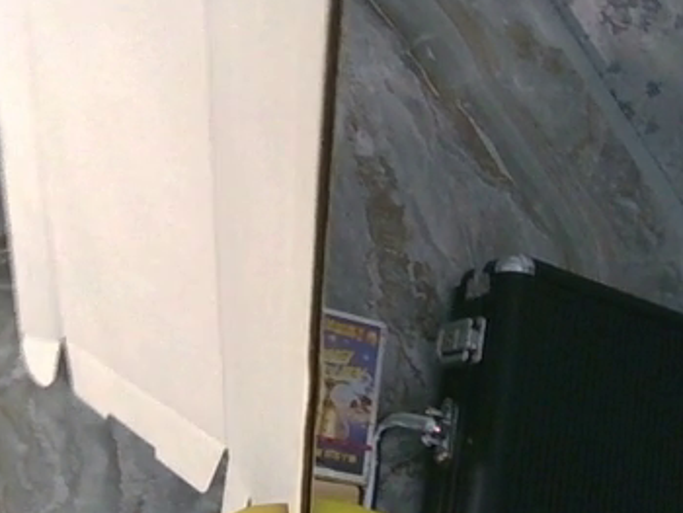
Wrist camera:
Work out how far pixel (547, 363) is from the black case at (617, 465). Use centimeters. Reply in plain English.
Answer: Roughly 6.7 cm in a straight line.
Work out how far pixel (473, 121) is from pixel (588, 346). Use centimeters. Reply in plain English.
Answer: Roughly 17.2 cm in a straight line.
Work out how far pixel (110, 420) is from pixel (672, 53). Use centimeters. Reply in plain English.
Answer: Roughly 44.9 cm in a straight line.
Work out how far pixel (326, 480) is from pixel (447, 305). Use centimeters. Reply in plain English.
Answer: Roughly 13.7 cm in a straight line.
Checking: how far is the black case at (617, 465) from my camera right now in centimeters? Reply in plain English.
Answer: Its depth is about 42.1 cm.
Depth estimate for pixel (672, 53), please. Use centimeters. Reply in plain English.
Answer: Around 54.9 cm.
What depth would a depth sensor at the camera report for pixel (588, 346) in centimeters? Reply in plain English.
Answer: Pixel (588, 346) sits about 43.0 cm away.
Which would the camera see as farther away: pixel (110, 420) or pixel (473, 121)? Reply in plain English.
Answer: I'd go with pixel (473, 121).
